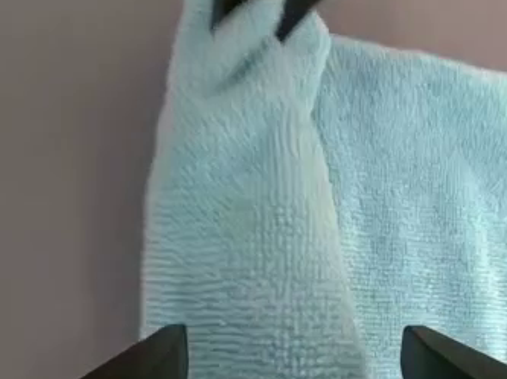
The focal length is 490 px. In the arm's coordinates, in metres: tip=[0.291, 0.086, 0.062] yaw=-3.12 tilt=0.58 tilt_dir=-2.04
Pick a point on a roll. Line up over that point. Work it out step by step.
Roll: at (259, 291)
Spot straight below the gripper: (272, 345)
Gap right in the image ~ -0.002 m
Gap up in the image ~ 0.013 m
Image right, in the arm's axes = (cos(yaw), sin(yaw)) = (cos(-3.12), sin(-3.12)) = (-1.000, -0.022)
Image up, in the arm's axes = (-sin(yaw), cos(yaw)) = (0.022, -1.000)
Move = gap right * image right + gap up * image up = -0.002 * (-1.000, -0.022) + 0.013 * (0.022, -1.000) = (0.002, -0.013) m
New position = tip + move = (0.291, 0.086) + (0.002, -0.013) = (0.293, 0.073) m
Distance to move = sqrt(0.002**2 + (-0.013)**2) = 0.013 m
Lined up already (within 0.02 m)? 0.013 < 0.02, so yes
